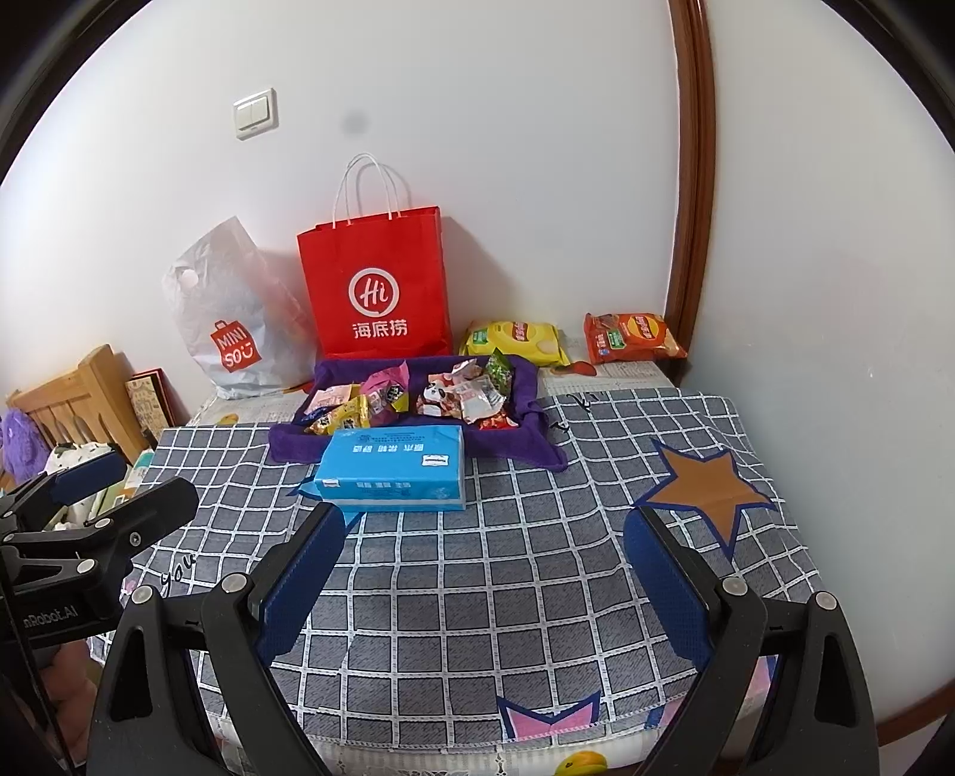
Now find how far the blue tissue pack seen at column 396, row 467 is from the purple cloth tray seen at column 525, row 443.
Answer: Approximately 15.6 cm
Do you know how wide the blue tissue pack seen at column 396, row 467 is?
Answer: Approximately 9.2 cm
Which is the far one, the white plastic bag seen at column 243, row 327 or the blue tissue pack seen at column 396, row 467?
Answer: The white plastic bag
